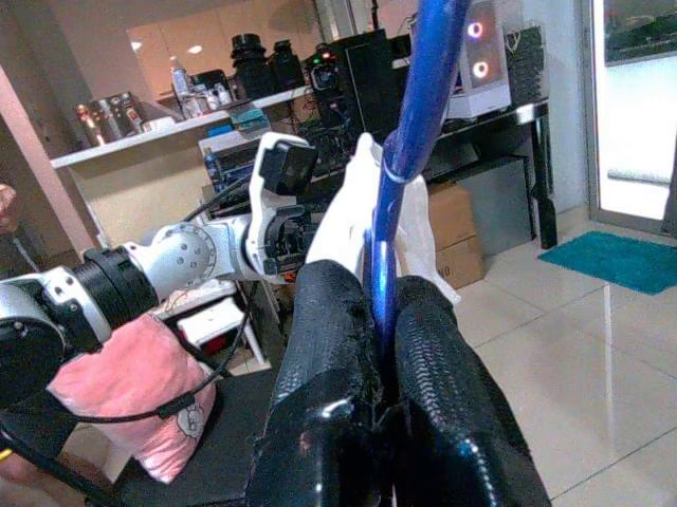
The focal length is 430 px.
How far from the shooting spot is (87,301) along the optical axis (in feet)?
1.08

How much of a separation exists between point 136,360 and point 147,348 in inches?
1.31

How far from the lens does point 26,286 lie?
32.1 centimetres

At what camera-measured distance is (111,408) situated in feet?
2.65

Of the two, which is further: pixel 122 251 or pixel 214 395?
pixel 214 395

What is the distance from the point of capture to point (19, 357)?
0.29 m

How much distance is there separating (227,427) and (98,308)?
2.197 feet

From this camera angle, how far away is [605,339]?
121.1cm

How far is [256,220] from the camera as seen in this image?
38.5cm

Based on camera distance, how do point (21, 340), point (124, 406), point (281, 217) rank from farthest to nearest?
point (124, 406) → point (281, 217) → point (21, 340)

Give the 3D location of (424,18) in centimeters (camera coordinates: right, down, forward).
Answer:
(1.3, -3.5, 6.4)

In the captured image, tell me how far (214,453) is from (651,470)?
3.040ft

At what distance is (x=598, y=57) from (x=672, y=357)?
114.4cm

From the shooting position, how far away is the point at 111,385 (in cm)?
81.3

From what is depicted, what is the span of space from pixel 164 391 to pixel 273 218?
0.64 meters

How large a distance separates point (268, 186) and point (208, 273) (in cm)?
10.3

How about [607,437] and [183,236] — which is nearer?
[183,236]

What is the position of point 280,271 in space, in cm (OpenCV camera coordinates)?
(-5.2, 1.9, 38.3)

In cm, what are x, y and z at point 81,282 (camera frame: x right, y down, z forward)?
(-20.1, 2.5, 33.2)

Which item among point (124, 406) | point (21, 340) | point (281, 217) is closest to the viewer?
point (21, 340)

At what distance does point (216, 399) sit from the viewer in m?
0.98

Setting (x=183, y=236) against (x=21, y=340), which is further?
(x=183, y=236)

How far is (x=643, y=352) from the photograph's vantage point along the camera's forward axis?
1.14 m
